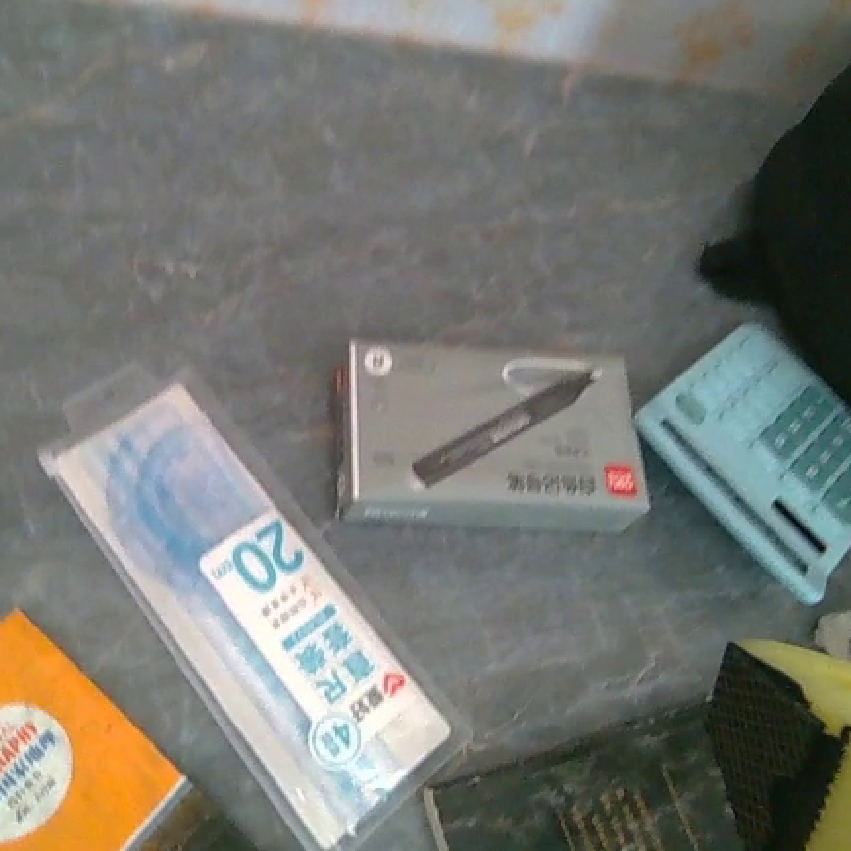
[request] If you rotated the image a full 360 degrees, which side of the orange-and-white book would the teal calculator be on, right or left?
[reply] right
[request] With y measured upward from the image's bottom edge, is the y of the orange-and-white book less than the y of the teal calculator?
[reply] yes
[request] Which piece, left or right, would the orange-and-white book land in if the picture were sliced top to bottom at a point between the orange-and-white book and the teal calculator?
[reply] left
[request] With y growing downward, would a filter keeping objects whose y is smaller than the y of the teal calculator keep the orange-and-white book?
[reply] no
